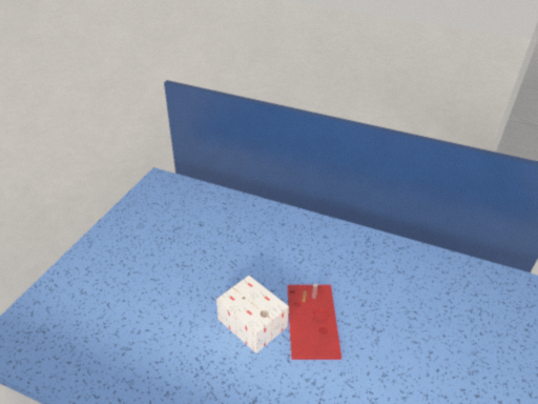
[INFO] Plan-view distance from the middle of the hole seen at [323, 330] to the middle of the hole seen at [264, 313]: 13.7 centimetres
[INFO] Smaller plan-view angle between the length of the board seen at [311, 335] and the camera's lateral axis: 89 degrees
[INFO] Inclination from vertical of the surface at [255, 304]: 90 degrees
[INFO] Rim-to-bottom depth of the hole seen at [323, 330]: 0.7 centimetres
